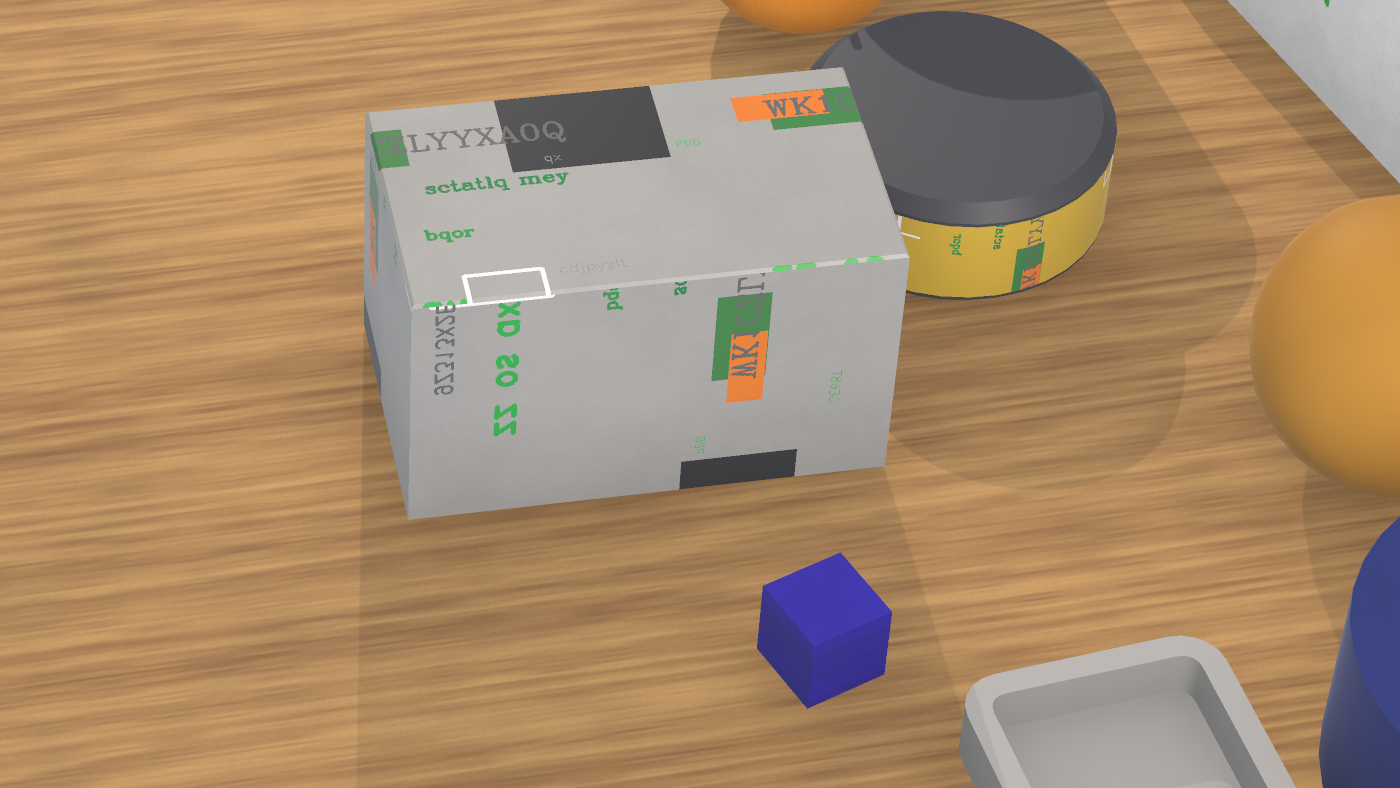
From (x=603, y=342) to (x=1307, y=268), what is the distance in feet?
0.580

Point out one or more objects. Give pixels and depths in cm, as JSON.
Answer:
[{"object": "can", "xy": [981, 148], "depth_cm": 119.8}]

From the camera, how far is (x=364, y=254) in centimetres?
117.0

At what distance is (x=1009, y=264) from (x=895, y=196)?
0.037 metres

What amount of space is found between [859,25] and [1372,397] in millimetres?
231

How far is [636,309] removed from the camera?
110.3 cm

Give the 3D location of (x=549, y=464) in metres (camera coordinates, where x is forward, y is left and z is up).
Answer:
(1.135, 0.037, -0.018)

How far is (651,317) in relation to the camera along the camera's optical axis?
43.54 inches

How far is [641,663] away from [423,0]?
25.5 cm

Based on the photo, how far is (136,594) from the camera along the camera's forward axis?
111.7 centimetres

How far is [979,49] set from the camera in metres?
1.227

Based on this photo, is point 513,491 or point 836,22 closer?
point 513,491

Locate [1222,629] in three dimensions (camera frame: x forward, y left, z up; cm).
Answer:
(112.9, -12.9, -5.8)

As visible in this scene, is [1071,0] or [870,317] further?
[1071,0]

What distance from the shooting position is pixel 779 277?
110.5 cm

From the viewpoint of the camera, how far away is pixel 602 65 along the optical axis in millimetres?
1267

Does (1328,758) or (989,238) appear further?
(989,238)

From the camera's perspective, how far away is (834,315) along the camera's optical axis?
111.9cm
